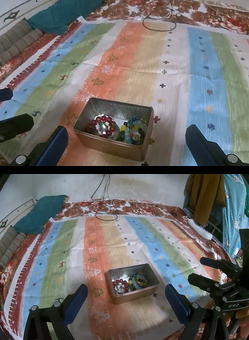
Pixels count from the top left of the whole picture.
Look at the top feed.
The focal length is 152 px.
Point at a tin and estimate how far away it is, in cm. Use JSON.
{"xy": [114, 145], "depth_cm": 25.1}
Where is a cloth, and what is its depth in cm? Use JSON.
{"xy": [203, 78], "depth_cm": 42.1}
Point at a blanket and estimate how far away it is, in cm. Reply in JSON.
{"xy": [72, 7], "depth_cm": 84.6}
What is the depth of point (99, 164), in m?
0.273
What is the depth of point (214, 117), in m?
0.326
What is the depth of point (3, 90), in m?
0.167
